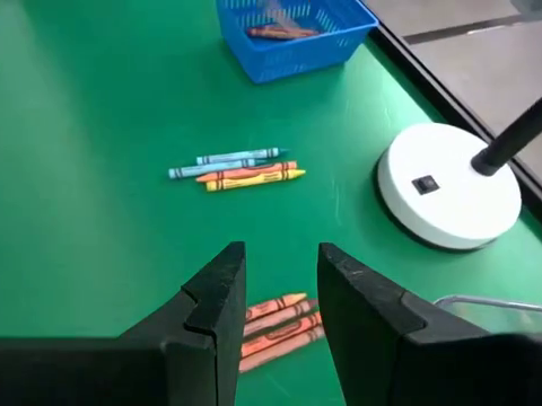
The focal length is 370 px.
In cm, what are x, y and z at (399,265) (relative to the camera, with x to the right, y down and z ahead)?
(10.7, 5.2, 31.3)

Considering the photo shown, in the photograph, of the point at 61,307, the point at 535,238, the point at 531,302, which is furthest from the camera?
the point at 535,238

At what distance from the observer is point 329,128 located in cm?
38.0

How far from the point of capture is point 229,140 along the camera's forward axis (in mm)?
353

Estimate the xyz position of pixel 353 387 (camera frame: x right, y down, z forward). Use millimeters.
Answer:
(18, 40, 81)

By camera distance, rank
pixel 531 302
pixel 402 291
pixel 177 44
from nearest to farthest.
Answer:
pixel 402 291 < pixel 531 302 < pixel 177 44

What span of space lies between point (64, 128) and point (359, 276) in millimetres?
338

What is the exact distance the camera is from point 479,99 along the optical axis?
175.6cm

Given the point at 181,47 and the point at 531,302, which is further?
the point at 181,47

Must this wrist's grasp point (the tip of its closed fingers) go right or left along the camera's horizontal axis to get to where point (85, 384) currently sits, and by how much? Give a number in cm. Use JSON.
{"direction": "left", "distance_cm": 2.2}

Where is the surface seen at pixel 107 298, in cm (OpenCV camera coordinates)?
(-11.9, 7.0, 26.2)

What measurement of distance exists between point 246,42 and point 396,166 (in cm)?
18.2

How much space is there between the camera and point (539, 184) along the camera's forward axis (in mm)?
363

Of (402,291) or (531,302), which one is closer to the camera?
(402,291)

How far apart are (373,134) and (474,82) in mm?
1766

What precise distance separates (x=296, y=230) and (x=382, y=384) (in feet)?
0.807

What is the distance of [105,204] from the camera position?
29.9 centimetres

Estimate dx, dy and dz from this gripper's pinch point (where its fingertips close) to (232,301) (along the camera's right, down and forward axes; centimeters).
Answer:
(-1.3, 0.2, -3.9)

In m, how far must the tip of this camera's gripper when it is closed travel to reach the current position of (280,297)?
0.181

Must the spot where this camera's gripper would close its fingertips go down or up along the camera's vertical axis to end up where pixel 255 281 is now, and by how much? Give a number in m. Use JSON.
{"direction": "down", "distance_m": 0.043}

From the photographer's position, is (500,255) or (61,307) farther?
(500,255)

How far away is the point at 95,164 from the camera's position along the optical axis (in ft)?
1.039

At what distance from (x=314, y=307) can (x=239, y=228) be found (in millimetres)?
87

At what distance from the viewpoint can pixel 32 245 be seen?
27.2cm

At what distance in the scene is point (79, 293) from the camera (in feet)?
0.854

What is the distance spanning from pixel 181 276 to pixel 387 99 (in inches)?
11.69

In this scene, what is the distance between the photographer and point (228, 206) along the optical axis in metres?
0.316
